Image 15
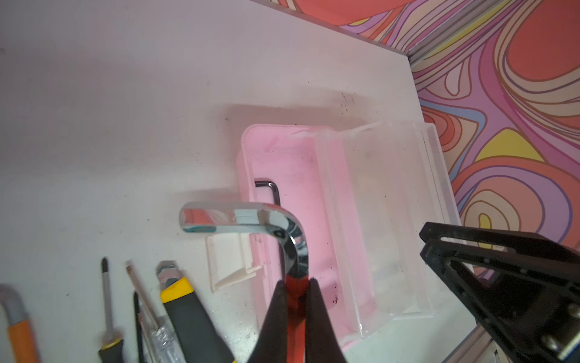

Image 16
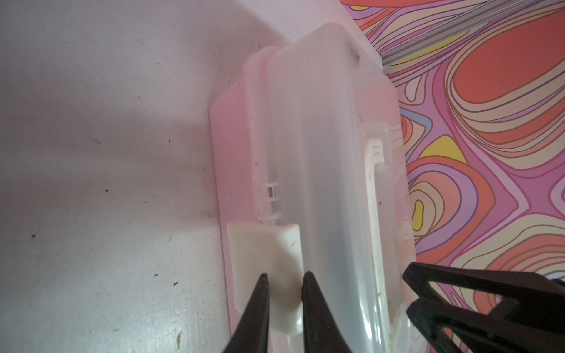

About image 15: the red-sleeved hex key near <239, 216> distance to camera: 80 mm.
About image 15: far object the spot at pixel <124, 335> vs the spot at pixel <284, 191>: The spot at pixel <284, 191>.
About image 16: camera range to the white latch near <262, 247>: 99 mm.
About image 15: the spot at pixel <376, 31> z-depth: 541 mm.
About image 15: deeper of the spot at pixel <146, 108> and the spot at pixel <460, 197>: The spot at pixel <460, 197>.
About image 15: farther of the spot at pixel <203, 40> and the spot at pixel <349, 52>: The spot at pixel <349, 52>.
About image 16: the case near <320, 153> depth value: 109 mm.
